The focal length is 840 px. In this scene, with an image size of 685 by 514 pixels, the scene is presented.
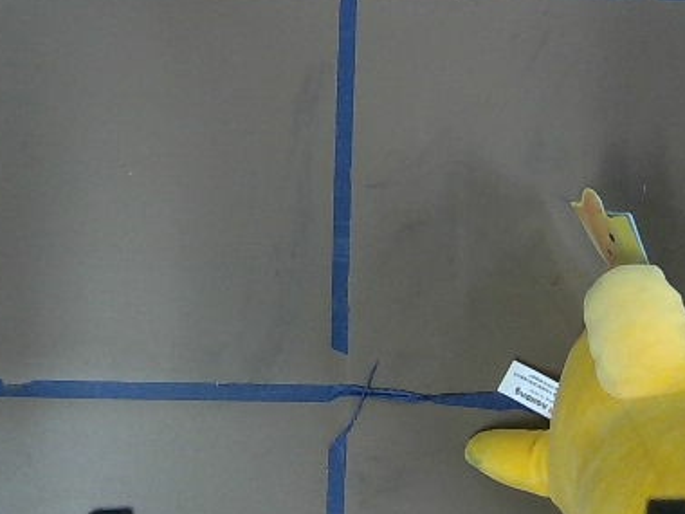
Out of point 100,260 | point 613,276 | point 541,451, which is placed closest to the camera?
point 613,276

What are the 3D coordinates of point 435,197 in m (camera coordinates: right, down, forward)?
(0.054, -0.035, 0.493)

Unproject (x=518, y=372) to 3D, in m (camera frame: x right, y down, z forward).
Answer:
(0.102, 0.067, 0.494)

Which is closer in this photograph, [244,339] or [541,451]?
[541,451]

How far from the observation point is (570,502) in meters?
0.368

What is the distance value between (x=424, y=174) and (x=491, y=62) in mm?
77

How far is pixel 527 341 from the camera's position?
1.629 feet

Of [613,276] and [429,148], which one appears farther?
[429,148]

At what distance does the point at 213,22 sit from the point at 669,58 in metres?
0.271

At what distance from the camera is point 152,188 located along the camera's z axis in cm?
48.4

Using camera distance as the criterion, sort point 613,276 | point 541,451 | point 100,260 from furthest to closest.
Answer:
point 100,260
point 541,451
point 613,276

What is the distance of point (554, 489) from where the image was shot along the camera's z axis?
15.70 inches

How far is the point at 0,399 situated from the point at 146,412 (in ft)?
0.276

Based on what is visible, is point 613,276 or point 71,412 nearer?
point 613,276

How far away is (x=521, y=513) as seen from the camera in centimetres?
49.7

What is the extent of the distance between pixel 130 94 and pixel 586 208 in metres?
0.271

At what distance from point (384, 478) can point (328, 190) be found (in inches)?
6.72

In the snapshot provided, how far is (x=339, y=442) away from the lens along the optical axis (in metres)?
0.491

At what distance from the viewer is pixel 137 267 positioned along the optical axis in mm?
485

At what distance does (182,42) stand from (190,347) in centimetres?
17.8

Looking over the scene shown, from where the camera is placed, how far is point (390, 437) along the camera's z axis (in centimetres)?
49.2

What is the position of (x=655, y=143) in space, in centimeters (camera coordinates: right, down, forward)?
(18.5, -6.8, 49.9)

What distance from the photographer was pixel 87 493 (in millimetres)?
485
